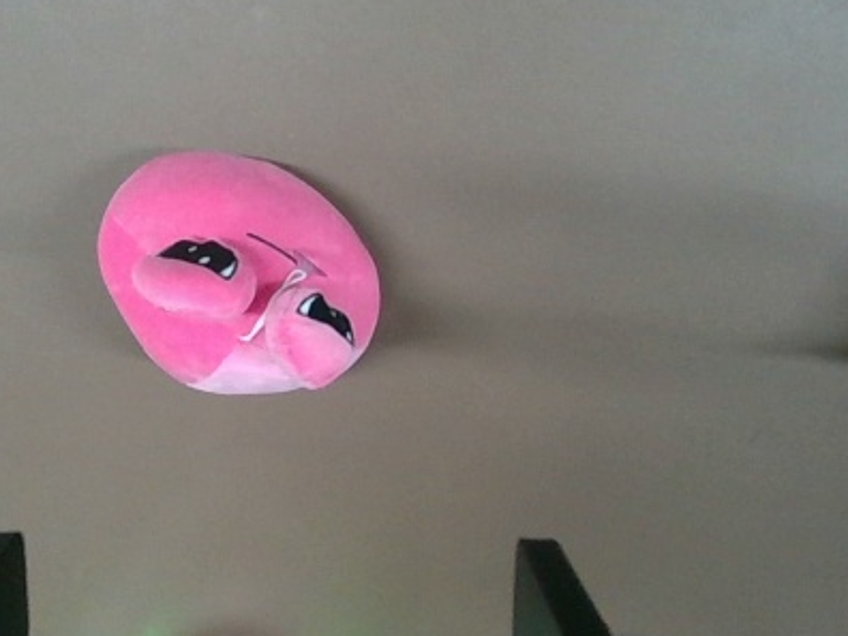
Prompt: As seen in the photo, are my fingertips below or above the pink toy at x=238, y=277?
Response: The fingertips appear below the pink toy at x=238, y=277 in the photo.

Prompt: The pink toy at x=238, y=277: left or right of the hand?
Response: For the pink toy at x=238, y=277, it's left.

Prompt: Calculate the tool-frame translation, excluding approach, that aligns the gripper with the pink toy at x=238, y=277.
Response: Shift 3.3 cm left and 3.9 cm up.

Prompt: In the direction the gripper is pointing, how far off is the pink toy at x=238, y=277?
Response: Still 26.6 cm.

